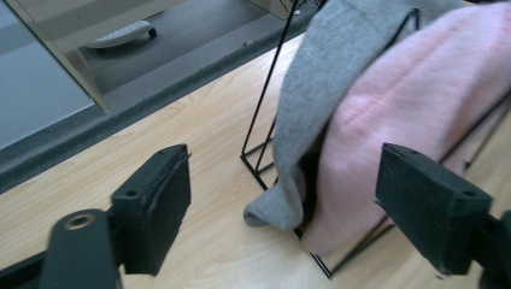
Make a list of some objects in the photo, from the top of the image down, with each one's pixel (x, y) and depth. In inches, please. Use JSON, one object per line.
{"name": "gray cloth", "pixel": [344, 37], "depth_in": 6.0}
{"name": "pink cloth", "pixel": [424, 93], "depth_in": 4.9}
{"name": "black wire rack", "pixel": [383, 226], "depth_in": 9.8}

